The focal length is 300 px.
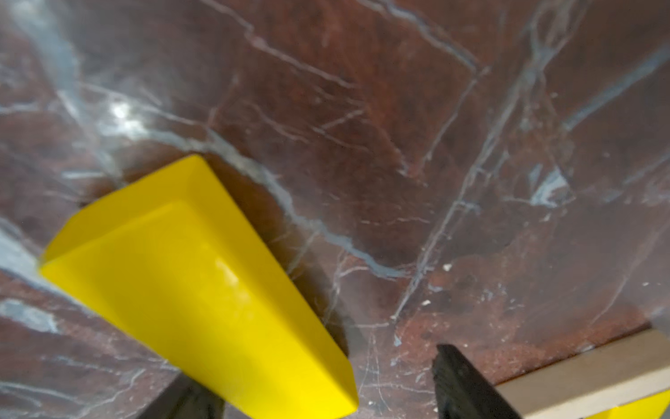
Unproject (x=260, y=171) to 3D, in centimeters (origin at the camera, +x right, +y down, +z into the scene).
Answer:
(-1.6, -0.8, 6.3)

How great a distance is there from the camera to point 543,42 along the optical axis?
0.057 meters

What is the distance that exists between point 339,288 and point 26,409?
0.109 metres

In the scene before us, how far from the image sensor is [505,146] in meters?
0.069

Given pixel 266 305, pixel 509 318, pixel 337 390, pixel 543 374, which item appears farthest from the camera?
pixel 543 374

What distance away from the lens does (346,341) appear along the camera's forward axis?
10.6 cm

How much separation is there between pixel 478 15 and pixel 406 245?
0.052 metres

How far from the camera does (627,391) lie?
0.139 meters

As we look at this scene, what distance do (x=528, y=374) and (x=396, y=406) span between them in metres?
0.063

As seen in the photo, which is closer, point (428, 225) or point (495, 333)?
point (428, 225)

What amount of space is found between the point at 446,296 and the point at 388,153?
58mm

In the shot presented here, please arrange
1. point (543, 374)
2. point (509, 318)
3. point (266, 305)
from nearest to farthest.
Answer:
point (266, 305)
point (509, 318)
point (543, 374)

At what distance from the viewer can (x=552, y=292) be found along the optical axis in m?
0.110

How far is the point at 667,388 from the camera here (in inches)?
5.74

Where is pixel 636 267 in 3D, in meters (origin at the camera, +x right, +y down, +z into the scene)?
(0.106, 0.019, 0.110)

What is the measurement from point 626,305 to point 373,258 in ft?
0.379

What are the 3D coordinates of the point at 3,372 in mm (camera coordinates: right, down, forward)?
(-95, 44, 86)

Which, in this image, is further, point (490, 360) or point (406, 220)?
point (490, 360)

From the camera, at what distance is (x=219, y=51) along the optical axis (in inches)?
1.90

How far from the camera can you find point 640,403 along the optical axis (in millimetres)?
153

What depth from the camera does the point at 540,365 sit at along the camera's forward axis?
14.6 centimetres

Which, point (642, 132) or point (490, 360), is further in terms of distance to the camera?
point (490, 360)
